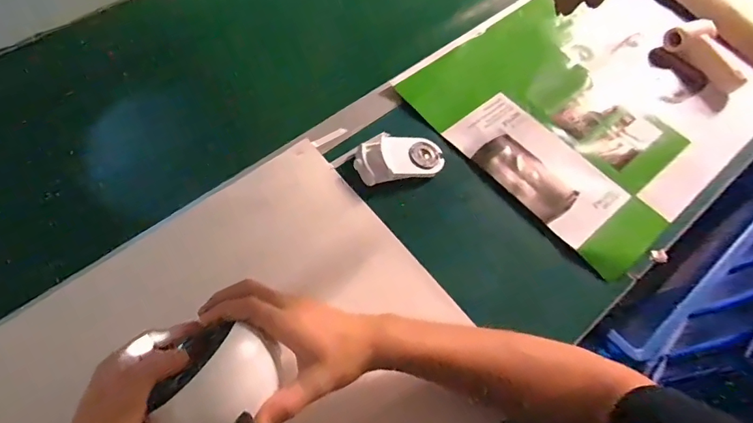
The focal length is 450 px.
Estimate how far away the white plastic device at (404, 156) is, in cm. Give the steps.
Opposite edges: (354, 164), (441, 150)
True size ≈ 11.3 cm
Size in pixels = √((441 − 354)² + (164 − 150)²) = 88 px
Depth = focal length × true size / size in pixels = 450 × 11.3 / 88 = 57.8 cm
